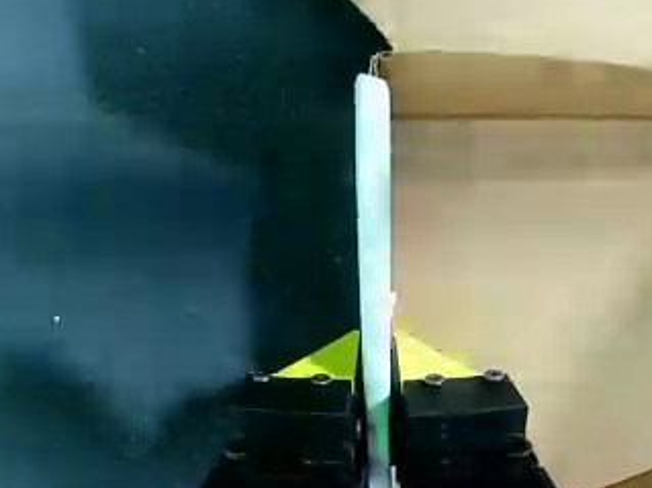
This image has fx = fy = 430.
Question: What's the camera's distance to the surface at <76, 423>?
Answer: 12.1 cm

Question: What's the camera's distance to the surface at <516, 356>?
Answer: 11.1 cm

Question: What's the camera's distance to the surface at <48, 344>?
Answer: 11.8 cm

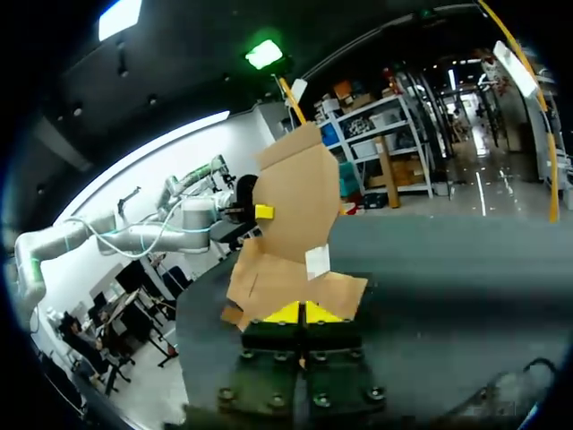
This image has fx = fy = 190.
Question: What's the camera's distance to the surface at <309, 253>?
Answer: 28.7 cm

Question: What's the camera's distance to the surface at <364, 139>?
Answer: 245.4 cm

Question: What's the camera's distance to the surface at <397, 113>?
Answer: 202.4 cm

